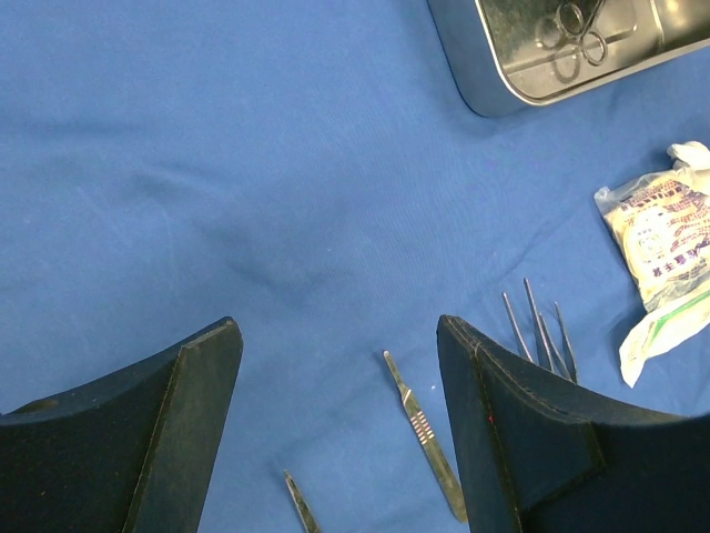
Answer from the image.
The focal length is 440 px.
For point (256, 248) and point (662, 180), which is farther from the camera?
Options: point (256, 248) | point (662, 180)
point (662, 180)
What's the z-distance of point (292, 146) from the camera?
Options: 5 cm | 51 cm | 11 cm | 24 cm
24 cm
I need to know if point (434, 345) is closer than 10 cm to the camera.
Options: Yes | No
No
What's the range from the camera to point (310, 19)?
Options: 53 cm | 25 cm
25 cm
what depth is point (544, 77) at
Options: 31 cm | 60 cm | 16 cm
31 cm
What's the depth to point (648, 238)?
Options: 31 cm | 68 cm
31 cm
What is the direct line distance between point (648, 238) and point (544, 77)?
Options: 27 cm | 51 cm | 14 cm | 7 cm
14 cm
